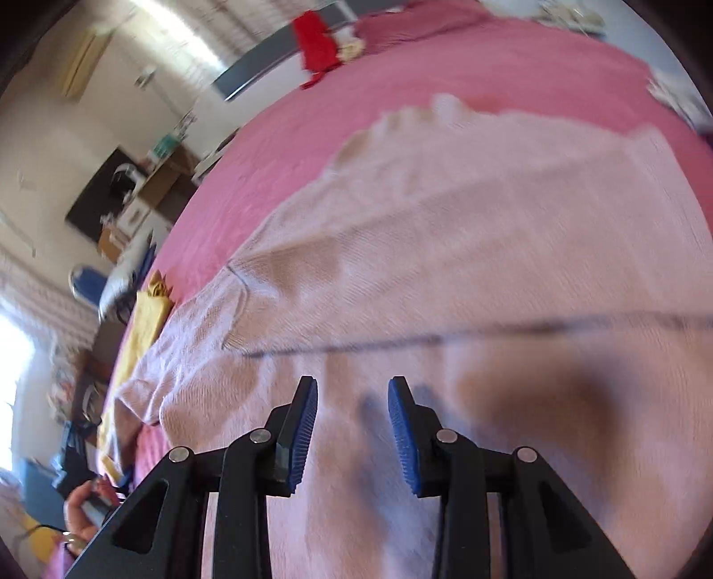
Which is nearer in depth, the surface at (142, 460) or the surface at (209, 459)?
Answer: the surface at (209, 459)
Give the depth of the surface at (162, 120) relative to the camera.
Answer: 1280 mm
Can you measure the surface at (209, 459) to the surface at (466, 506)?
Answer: 75 mm
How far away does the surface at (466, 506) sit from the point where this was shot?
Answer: 48 mm
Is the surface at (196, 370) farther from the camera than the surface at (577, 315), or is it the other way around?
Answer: the surface at (196, 370)
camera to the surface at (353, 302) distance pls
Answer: 164 mm
